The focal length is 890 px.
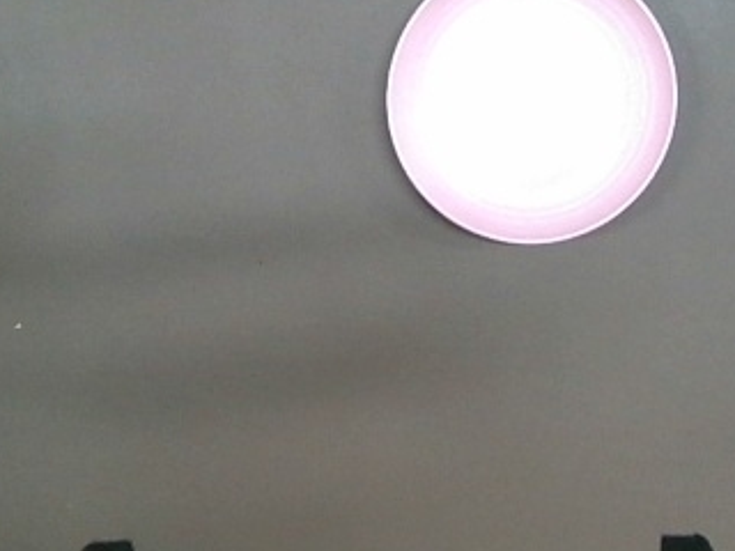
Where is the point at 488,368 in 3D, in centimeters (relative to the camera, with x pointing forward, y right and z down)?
(65.9, 9.1, 6.9)

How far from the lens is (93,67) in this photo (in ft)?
2.117

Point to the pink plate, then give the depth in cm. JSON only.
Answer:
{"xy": [534, 97], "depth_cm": 60.4}

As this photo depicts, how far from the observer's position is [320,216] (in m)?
0.649

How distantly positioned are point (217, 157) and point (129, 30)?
106 mm

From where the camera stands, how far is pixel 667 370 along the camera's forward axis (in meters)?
0.643

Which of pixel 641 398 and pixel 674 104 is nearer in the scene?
pixel 674 104

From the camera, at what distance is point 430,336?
2.161ft

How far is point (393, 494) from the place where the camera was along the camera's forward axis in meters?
0.689

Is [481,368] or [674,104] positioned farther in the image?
[481,368]

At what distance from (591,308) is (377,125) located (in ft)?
0.669

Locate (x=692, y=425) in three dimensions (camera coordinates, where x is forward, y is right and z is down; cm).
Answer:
(65.0, 24.4, 11.3)

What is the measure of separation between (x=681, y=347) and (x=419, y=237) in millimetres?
209

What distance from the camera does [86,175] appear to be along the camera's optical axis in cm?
66.4

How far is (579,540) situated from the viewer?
680 mm

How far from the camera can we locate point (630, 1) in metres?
0.573

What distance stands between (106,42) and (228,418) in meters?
0.289

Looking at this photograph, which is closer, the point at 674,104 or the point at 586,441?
the point at 674,104
